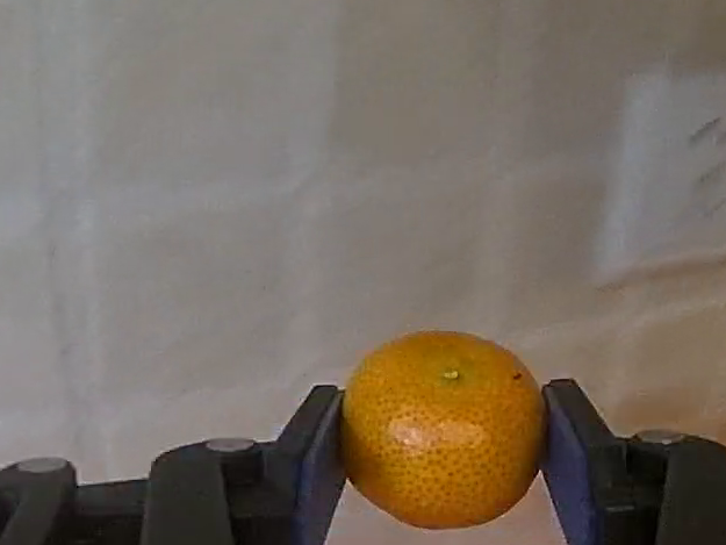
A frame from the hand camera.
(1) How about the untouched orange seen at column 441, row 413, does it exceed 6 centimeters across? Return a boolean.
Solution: False
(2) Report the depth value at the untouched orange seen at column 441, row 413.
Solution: Approx. 12.7 centimeters
